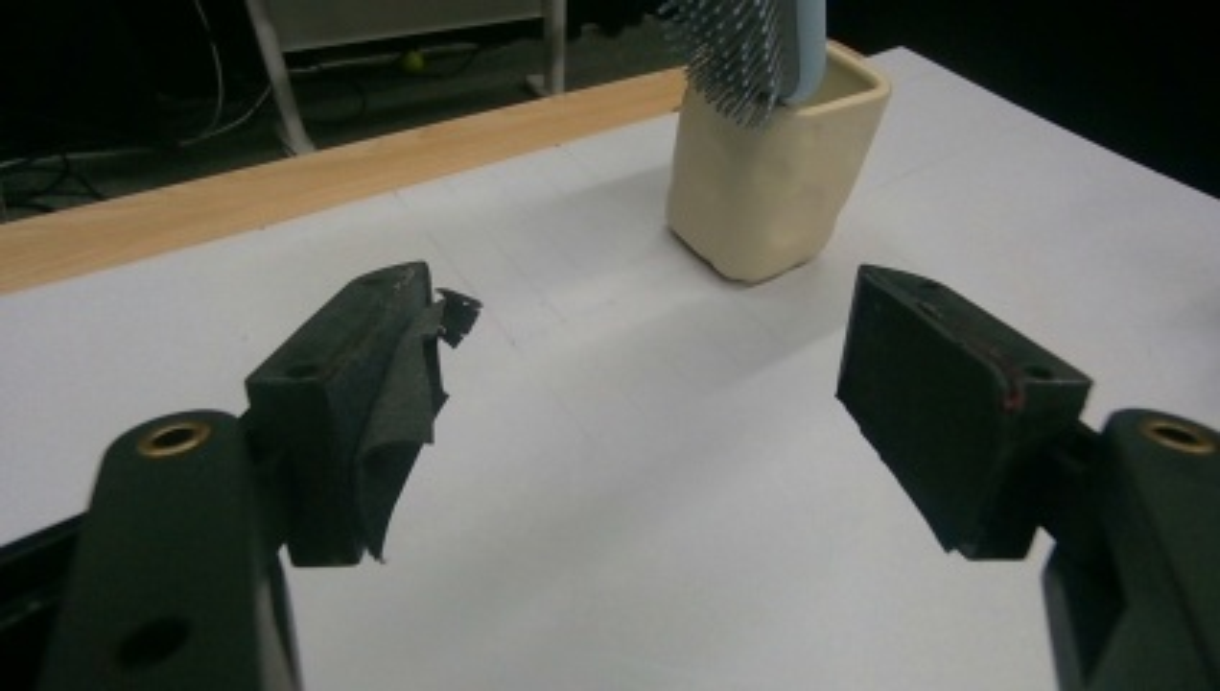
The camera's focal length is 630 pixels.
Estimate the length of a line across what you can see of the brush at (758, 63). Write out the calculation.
Physical size: about 5.6 cm
Endpoints: (686, 63), (824, 63)
Apparent size = 824 - 686 = 138 px
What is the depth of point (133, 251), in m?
0.356
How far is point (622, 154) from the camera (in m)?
0.444
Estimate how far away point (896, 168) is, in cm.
46.4
